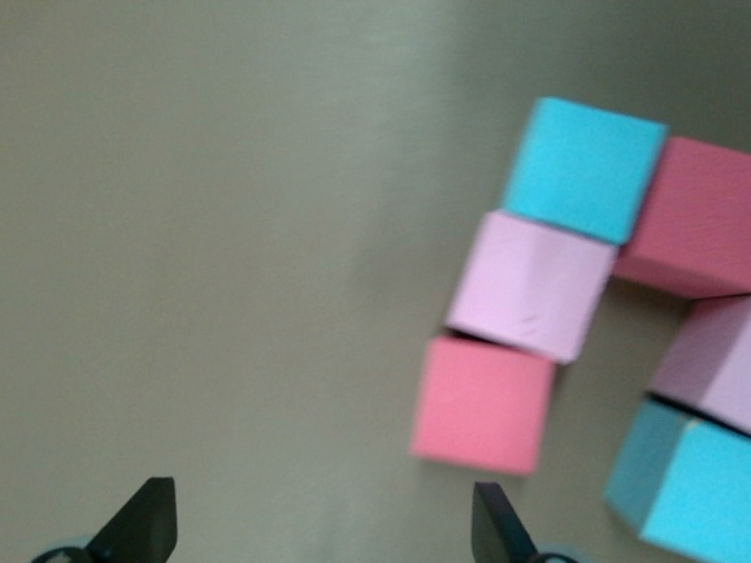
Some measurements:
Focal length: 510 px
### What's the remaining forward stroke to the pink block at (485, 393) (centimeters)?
That'd be 8.6 cm.

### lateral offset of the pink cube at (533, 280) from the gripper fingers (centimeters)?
9.8 cm right, roughly.

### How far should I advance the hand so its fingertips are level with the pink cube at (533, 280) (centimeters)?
9.4 cm more.

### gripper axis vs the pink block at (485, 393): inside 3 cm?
No

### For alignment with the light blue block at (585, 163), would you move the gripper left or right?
From what I can see, right.

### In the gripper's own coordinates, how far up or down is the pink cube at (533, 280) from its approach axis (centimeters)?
In the end effector's frame, the vertical correction needed to align with the pink cube at (533, 280) is 7.3 cm up.

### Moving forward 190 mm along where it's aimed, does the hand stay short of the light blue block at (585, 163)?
No

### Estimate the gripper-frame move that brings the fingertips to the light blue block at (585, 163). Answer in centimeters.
It's 12.1 cm right, 13.0 cm up and 9.2 cm forward in the gripper's frame.

